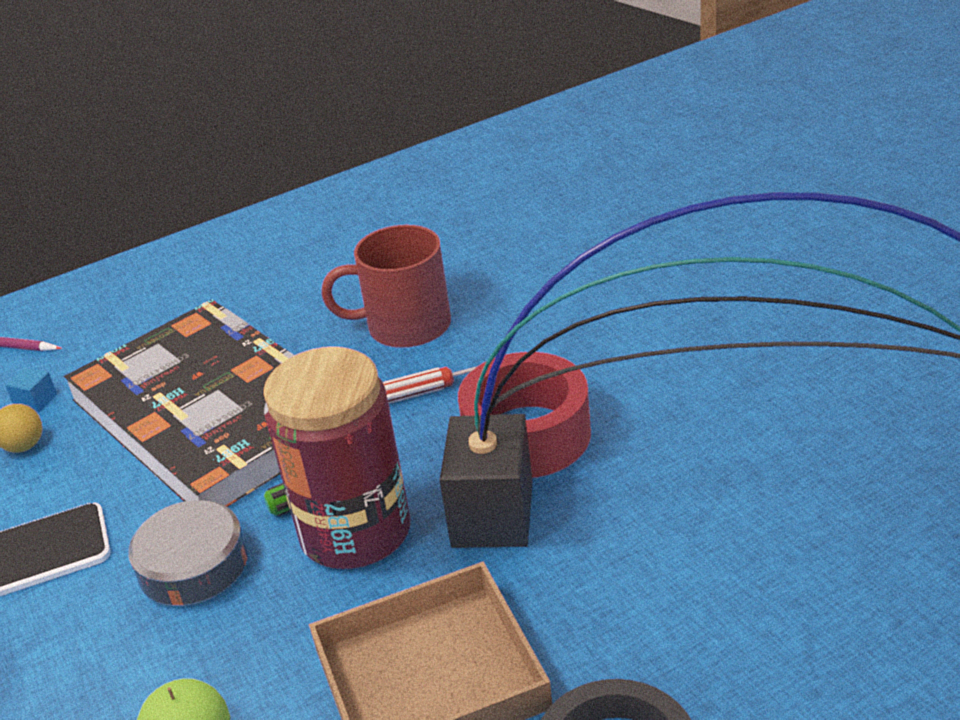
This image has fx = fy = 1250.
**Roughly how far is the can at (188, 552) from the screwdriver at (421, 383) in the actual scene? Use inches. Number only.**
10.5

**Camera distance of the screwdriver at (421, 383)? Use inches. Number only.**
43.4

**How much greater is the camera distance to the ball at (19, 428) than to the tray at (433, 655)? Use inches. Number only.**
8.3

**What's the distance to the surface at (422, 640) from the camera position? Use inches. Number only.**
34.8

